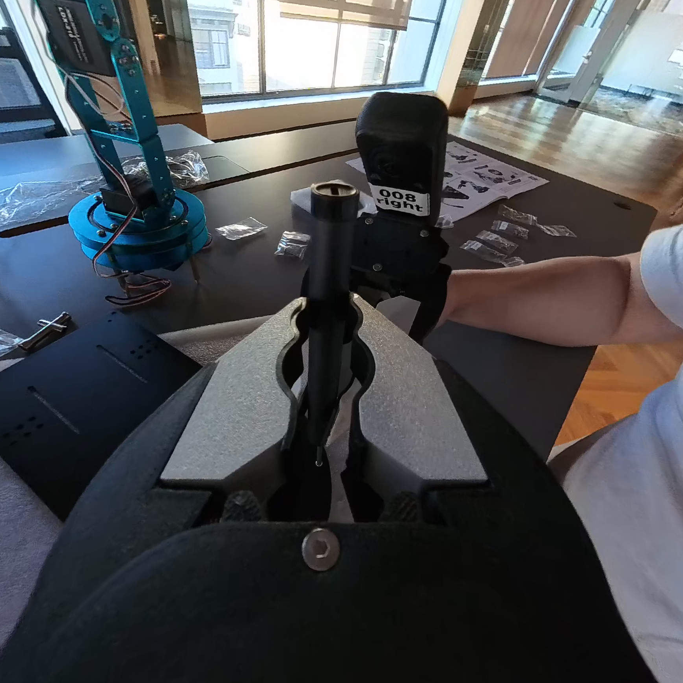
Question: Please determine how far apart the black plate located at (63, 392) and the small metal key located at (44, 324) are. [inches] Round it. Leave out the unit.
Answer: 3

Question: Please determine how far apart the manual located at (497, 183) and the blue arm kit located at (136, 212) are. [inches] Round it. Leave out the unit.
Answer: 28

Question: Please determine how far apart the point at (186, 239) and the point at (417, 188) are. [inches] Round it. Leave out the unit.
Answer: 9

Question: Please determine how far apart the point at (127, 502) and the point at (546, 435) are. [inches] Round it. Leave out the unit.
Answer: 13

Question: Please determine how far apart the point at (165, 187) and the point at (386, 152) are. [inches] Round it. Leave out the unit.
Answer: 9

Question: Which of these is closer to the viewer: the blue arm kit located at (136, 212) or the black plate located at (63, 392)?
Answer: black plate

